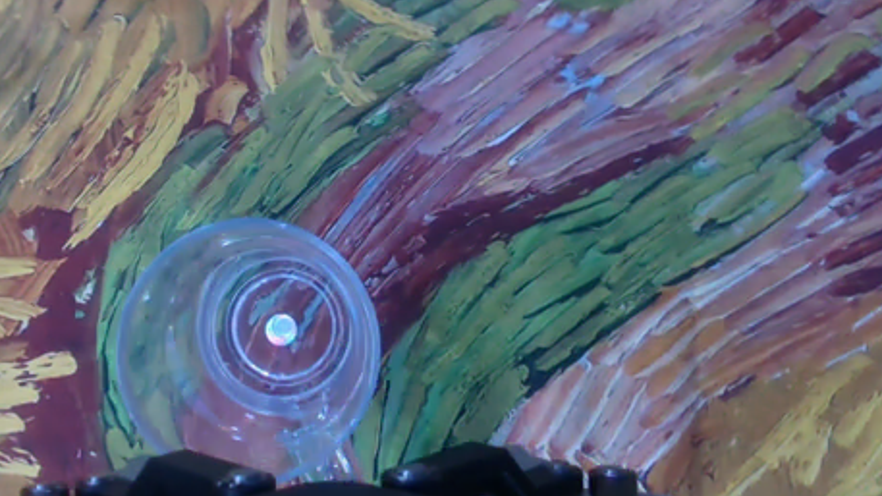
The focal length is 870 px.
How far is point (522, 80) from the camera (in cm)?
42.8
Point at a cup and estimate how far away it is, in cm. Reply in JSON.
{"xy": [249, 344], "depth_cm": 42.2}
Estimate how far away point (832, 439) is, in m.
0.41
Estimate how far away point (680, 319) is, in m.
0.41
